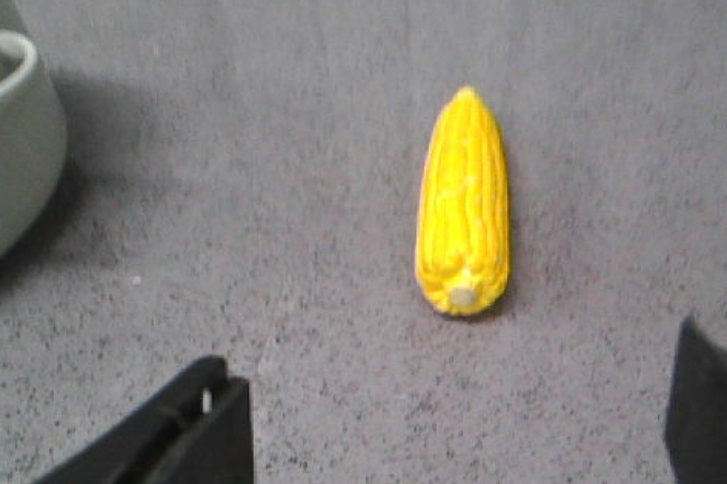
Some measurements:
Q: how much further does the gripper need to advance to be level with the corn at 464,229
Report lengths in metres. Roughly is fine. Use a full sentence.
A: Measured along the approach axis, the fingertips are short of the corn at 464,229 by 0.25 metres.
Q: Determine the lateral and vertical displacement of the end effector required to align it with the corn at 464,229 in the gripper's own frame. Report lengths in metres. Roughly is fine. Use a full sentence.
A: To line the gripper up with the corn at 464,229 in its own frame, it should move 0.01 metres right and 0.08 metres down.
